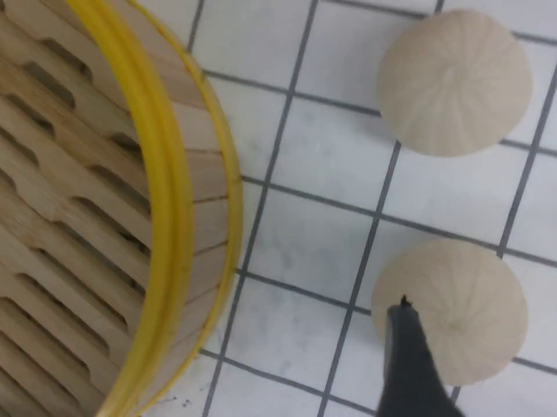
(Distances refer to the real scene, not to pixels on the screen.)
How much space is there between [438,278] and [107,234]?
12.8 centimetres

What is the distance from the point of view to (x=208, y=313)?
0.710ft

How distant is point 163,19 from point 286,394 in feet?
0.56

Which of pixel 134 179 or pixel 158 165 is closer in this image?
pixel 158 165

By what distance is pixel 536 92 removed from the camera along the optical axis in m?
0.20

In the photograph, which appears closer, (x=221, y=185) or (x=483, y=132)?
(x=483, y=132)

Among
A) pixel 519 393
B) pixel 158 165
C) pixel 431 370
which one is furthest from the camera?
pixel 519 393

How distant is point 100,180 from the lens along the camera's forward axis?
0.21 m

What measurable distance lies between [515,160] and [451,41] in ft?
0.19

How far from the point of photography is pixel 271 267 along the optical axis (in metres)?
0.23

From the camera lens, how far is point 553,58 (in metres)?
0.20

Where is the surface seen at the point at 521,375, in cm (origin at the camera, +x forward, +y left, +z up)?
(20.2, -9.4, -6.5)

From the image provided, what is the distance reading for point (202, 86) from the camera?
0.708ft

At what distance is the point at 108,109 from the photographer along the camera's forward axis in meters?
0.20

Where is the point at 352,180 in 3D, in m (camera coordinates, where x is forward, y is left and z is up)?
(0.215, -0.030, 0.012)

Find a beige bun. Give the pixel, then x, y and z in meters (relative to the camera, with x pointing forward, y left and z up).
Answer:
(465, 301), at (0.179, -0.064, -0.032)

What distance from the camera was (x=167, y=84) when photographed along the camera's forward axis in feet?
0.60
